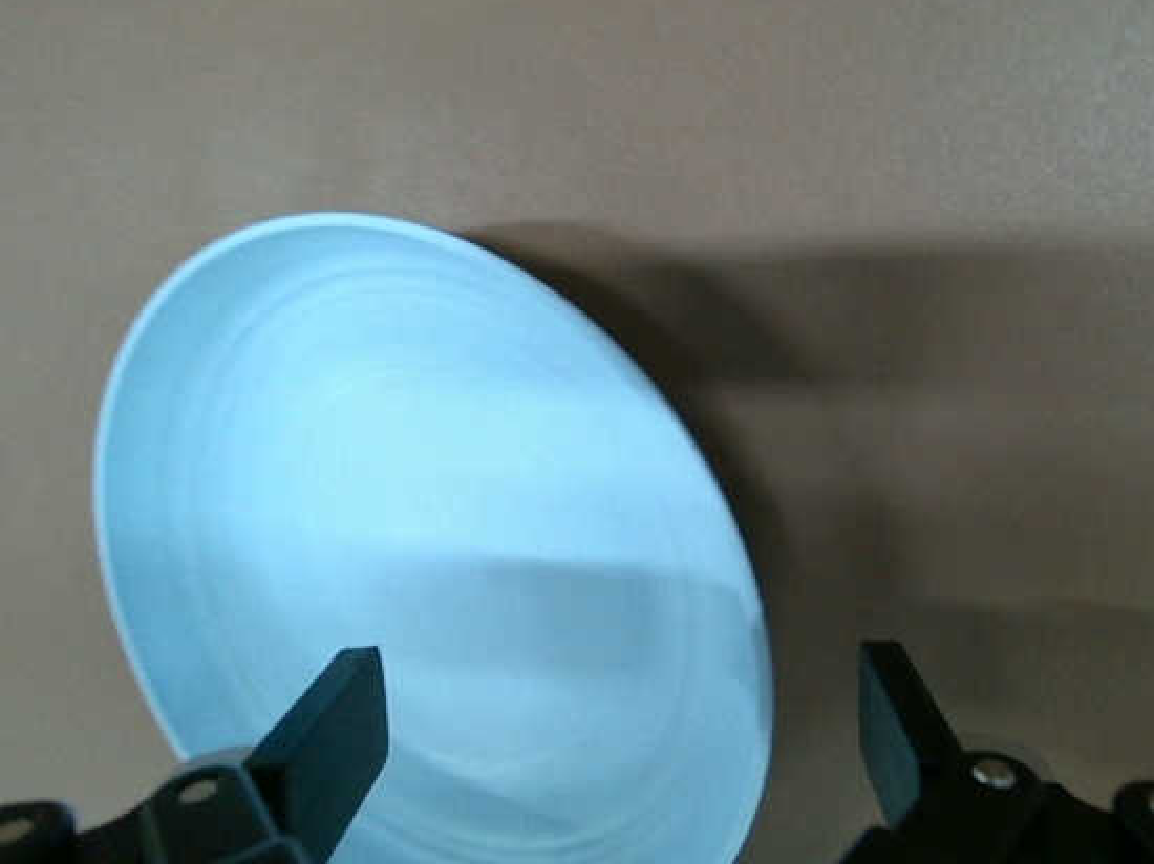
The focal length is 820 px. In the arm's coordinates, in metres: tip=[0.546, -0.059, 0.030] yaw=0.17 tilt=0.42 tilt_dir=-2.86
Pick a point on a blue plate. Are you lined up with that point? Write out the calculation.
Blue plate: at (370, 439)
Going straight down, the gripper lands at: (679, 600)
Error right in the picture ≈ -0.090 m
Error up in the picture ≈ 0.031 m
Picture right, in the arm's axes = (cos(yaw), sin(yaw)) = (cos(0.17), sin(0.17)) = (0.986, 0.169)
Picture up, in the arm's axes = (-sin(yaw), cos(yaw)) = (-0.169, 0.986)
Move = error right × picture right + error up × picture up = -0.090 × (0.986, 0.169) + 0.031 × (-0.169, 0.986) = (-0.094, 0.015) m
New position = tip + move = (0.546, -0.059) + (-0.094, 0.015) = (0.452, -0.044) m
Distance to move = √((-0.094)² + 0.015²) = 0.095 m
Lined up (within 0.02 m)? 0.095 ≥ 0.02, so no
